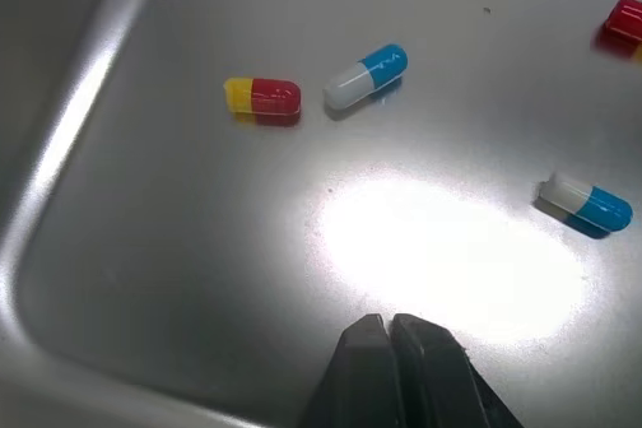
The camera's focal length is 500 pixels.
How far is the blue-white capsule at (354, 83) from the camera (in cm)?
11.3
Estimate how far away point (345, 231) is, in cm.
11.3
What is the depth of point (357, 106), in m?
0.121
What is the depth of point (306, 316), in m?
0.109
